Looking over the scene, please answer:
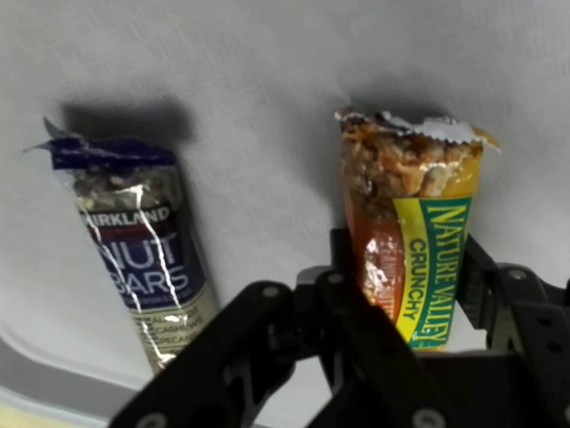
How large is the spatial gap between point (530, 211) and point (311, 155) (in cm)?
8.7

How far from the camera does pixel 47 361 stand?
232 millimetres

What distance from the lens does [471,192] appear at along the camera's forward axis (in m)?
0.13

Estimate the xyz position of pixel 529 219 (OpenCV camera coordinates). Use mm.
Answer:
(94, 2, 160)

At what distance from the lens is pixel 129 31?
0.14 metres

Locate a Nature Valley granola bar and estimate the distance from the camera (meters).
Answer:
(411, 196), 0.128 meters

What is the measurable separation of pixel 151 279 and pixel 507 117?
0.14 meters

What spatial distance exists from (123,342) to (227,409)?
15.5cm

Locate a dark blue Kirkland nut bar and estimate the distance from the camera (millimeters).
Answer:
[141, 255], 162 millimeters

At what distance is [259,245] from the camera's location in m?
0.18

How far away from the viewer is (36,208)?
0.589 feet

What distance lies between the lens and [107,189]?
15.2 cm

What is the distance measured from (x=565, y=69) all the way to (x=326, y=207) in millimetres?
92

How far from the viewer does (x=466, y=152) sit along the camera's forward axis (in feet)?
0.40

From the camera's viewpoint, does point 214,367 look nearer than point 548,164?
Yes

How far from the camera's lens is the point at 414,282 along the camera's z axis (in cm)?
14.1

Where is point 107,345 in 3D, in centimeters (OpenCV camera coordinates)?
(-8.7, 6.5, 22.2)

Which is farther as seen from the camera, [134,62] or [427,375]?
[134,62]

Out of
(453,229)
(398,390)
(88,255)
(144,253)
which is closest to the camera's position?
(398,390)
